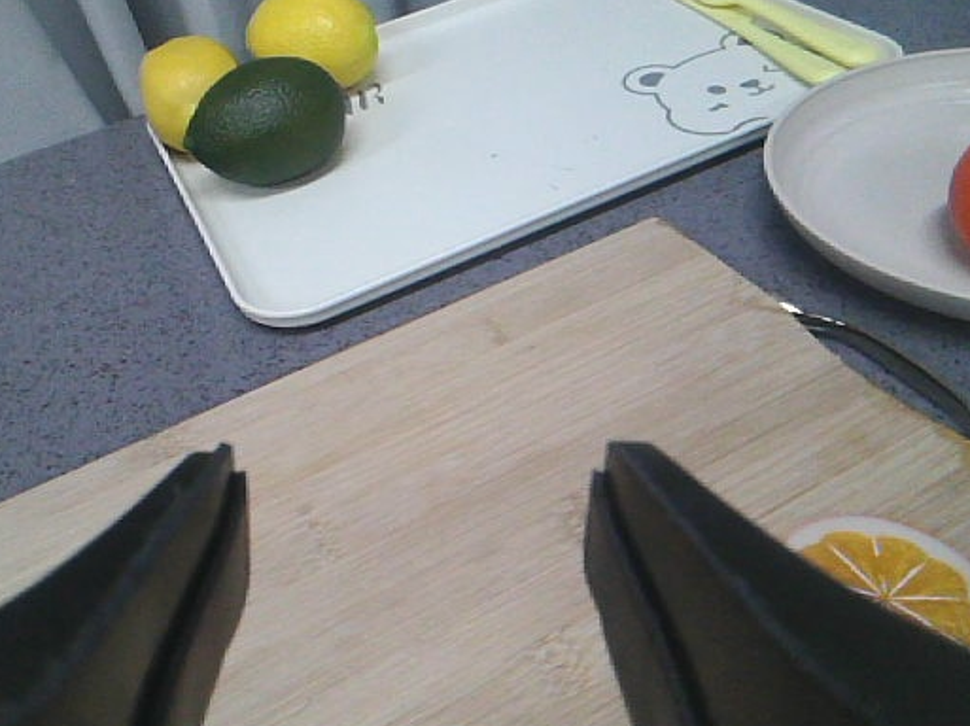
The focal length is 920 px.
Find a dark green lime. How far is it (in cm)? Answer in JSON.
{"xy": [265, 127], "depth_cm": 46.7}
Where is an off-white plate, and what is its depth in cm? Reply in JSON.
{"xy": [861, 155], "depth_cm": 43.9}
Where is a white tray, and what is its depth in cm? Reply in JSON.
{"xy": [530, 99], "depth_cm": 53.8}
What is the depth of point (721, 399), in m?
0.326
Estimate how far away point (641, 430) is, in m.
0.322
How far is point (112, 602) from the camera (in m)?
0.079
